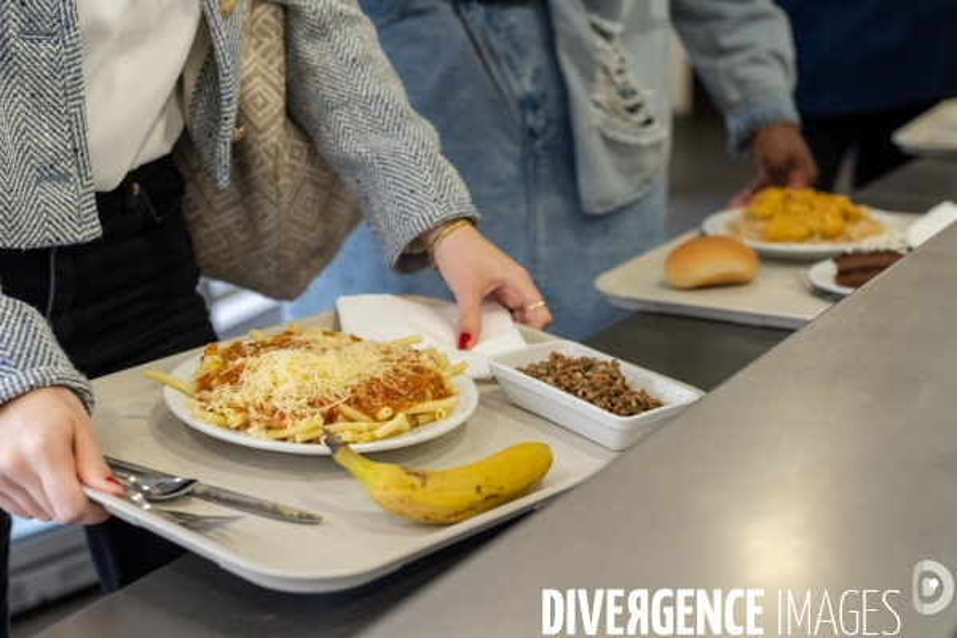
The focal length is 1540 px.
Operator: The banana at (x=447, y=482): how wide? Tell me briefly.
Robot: It measures about 0.037 m.
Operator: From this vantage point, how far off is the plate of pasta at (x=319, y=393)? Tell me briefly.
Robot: I'd estimate 1.222 m.
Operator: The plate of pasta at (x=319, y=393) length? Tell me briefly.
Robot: I make the plate of pasta at (x=319, y=393) about 0.264 m.
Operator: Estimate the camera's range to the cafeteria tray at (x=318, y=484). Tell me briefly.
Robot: Depth: 1.165 m.
